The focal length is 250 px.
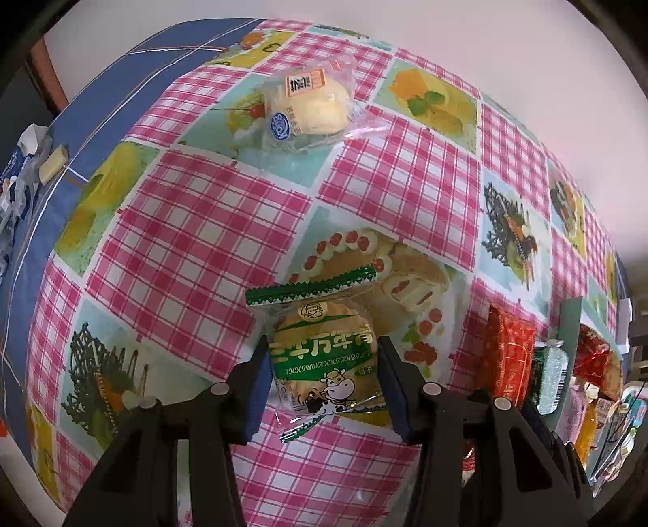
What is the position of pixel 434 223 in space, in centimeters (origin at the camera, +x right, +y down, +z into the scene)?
(7.9, -3.9, 16.2)

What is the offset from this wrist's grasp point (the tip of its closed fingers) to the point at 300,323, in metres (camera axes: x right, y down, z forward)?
(-0.010, -0.015, -0.023)

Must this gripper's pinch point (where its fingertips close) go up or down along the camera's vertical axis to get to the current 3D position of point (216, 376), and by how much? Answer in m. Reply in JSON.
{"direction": "down", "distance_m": 0.018}

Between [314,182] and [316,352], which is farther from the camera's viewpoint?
[314,182]

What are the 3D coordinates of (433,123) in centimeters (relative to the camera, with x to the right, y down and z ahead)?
(10.7, -14.9, 18.9)

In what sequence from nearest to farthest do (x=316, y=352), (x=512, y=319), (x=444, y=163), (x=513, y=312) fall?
(x=316, y=352) → (x=512, y=319) → (x=513, y=312) → (x=444, y=163)

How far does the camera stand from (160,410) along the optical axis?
0.208ft

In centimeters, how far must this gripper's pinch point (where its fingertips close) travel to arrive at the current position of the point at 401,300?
5.4

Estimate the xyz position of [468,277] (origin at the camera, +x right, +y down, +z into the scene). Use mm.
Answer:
(104, 0, 156)

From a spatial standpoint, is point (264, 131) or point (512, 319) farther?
point (264, 131)

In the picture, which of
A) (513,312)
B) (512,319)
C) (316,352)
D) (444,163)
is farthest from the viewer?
(444,163)

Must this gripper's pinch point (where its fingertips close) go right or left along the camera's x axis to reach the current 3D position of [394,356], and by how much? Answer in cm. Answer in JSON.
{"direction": "right", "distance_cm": 3.0}

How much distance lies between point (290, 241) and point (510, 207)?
0.210 meters

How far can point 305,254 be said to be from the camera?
0.469 ft

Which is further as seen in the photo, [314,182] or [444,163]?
[444,163]

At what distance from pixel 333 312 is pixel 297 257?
0.046 meters

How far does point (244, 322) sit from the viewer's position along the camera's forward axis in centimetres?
12.9

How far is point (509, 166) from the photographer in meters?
0.196

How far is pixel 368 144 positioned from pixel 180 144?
146 millimetres

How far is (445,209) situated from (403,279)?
70 millimetres

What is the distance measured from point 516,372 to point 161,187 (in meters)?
0.267

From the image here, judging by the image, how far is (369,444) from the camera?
0.122m

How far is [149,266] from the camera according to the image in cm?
12.4

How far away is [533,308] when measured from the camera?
163mm

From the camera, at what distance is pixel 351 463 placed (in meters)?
0.117

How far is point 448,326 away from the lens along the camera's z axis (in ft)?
0.476

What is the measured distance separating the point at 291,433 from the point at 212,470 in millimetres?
67
